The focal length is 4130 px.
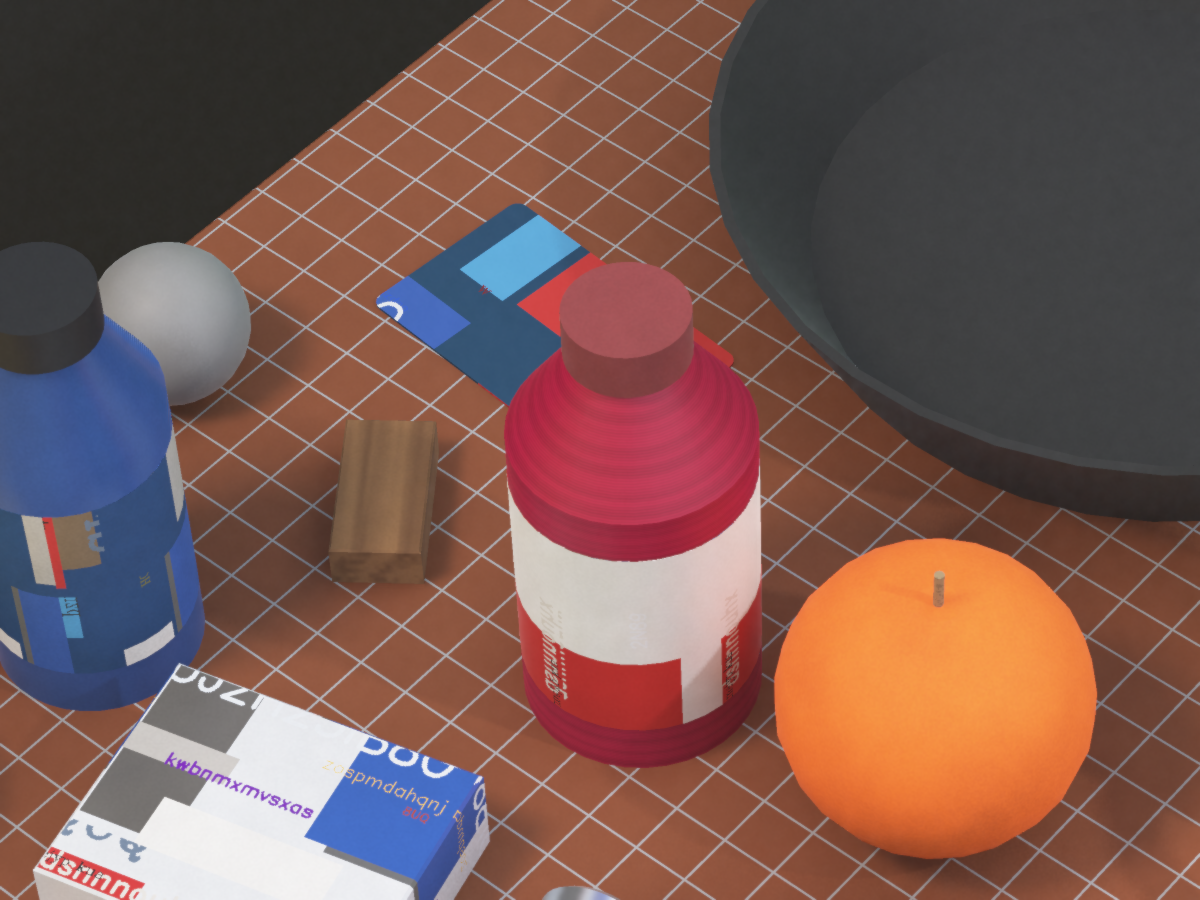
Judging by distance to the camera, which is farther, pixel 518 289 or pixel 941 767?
pixel 518 289

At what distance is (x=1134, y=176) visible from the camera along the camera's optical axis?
112.9 centimetres

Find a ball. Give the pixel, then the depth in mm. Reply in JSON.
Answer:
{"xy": [181, 314], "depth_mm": 1060}

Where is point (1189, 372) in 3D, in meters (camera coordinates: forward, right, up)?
(1.080, 0.154, 0.020)

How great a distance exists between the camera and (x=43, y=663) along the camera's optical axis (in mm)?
1012

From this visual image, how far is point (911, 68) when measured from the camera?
1159 millimetres

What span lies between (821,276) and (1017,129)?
78 mm

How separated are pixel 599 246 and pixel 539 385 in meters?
0.181

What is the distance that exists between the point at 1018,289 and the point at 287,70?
47.7 centimetres

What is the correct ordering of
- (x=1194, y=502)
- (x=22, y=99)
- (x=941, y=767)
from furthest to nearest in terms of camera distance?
(x=22, y=99) > (x=1194, y=502) > (x=941, y=767)

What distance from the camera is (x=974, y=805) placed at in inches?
37.10

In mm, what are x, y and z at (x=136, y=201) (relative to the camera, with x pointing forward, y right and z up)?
(1476, -166, 89)

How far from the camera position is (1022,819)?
953 mm

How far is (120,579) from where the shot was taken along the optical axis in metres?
0.990

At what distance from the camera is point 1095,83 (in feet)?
3.785

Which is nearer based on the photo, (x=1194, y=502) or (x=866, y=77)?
(x=1194, y=502)

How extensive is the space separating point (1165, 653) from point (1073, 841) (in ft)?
0.207

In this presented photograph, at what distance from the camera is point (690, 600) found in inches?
37.86
